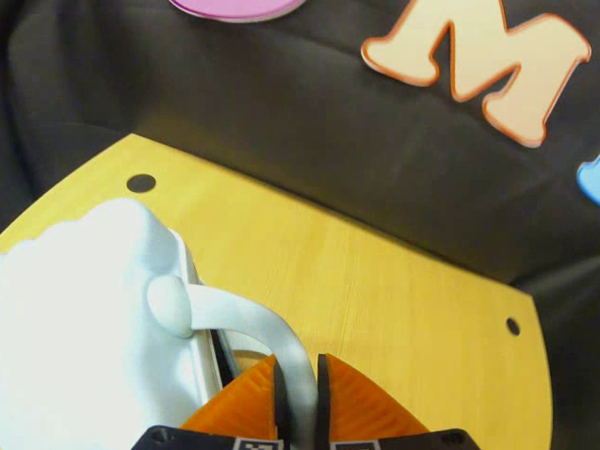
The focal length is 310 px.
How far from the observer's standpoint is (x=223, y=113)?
17.52 inches

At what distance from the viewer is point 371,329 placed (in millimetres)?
414

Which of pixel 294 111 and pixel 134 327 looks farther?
pixel 294 111

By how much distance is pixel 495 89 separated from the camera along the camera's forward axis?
0.304 metres

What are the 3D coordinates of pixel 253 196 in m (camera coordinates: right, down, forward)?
(-0.083, -0.059, 0.535)

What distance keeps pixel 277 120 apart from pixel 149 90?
24.2 centimetres

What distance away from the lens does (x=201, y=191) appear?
504 millimetres

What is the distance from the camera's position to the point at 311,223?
20.98 inches

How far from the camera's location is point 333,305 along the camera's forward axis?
16.75 inches

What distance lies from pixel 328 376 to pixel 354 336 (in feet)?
1.029

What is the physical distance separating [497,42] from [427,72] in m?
0.119

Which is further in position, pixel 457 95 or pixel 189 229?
pixel 189 229

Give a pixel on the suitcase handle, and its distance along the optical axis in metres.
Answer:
[264, 327], 0.134 metres

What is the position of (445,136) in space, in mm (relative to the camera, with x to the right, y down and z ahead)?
(214, -150, 391)

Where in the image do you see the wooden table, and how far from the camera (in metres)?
(385, 299), 0.462 metres

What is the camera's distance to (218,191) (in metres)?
0.517

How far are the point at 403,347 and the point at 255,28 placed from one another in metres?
0.568

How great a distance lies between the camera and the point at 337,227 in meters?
0.549

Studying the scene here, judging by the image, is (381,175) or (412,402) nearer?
(412,402)
